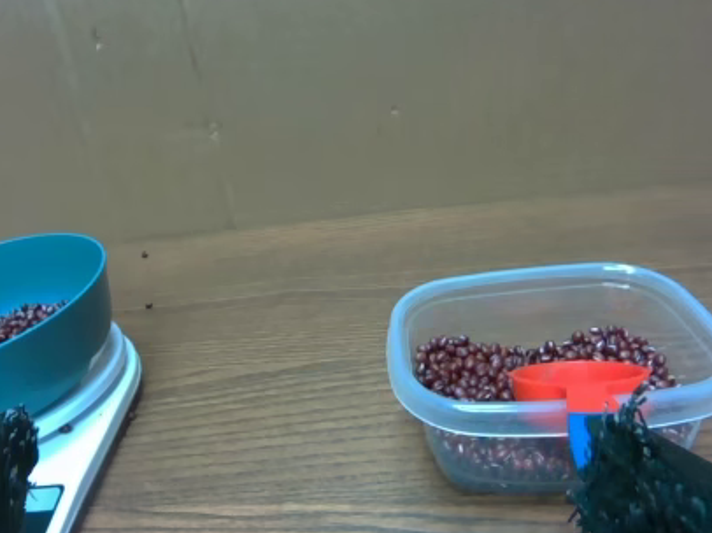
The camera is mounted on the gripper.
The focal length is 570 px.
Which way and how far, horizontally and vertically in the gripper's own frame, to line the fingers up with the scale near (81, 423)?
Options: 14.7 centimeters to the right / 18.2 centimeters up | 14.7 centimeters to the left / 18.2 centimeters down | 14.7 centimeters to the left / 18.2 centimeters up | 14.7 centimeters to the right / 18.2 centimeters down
14.7 centimeters to the left / 18.2 centimeters down
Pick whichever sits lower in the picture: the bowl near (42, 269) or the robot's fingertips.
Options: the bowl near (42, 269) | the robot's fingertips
the robot's fingertips
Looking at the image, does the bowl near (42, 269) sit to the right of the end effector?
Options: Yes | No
No
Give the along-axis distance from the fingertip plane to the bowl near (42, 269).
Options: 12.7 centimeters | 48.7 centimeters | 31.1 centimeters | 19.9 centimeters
31.1 centimeters
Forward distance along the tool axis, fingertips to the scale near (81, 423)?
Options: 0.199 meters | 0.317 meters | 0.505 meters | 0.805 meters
0.199 meters
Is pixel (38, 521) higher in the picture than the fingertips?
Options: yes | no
no
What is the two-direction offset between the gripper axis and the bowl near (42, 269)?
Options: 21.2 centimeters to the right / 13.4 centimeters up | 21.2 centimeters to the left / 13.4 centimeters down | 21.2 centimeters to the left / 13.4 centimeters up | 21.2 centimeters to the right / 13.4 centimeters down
21.2 centimeters to the left / 13.4 centimeters down
